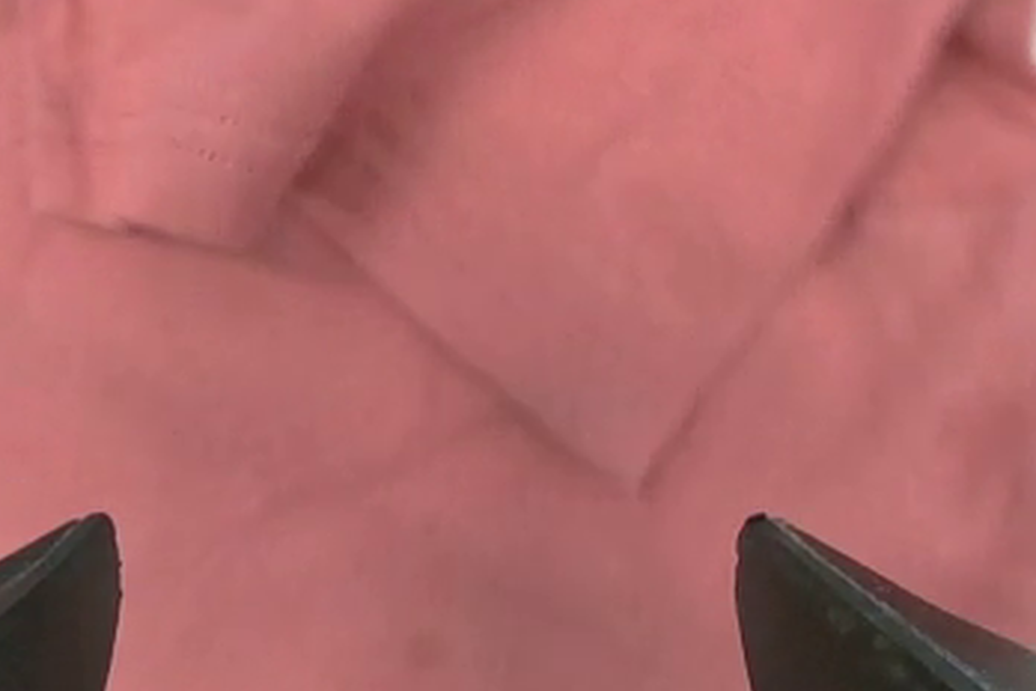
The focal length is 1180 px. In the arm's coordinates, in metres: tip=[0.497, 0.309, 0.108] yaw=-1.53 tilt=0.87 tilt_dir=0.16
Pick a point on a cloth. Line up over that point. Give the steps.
Cloth: pixel (421, 209)
Spot straight below the gripper: (485, 492)
Error right in the image ~ -0.012 m
Error up in the image ~ 0.055 m
Image right, in the arm's axes = (cos(yaw), sin(yaw)) = (cos(-1.53), sin(-1.53)) = (0.041, -0.999)
Image up, in the arm's axes = (-sin(yaw), cos(yaw)) = (0.999, 0.041)
Move = error right * image right + error up * image up = -0.012 * (0.041, -0.999) + 0.055 * (0.999, 0.041) = (0.054, 0.014) m
Goal = tip + move = (0.497, 0.309) + (0.054, 0.014) = (0.551, 0.323) m
Distance to move = sqrt(0.054**2 + 0.014**2) = 0.056 m
Already lined up (within 0.02 m)? 0.056 >= 0.02, so no
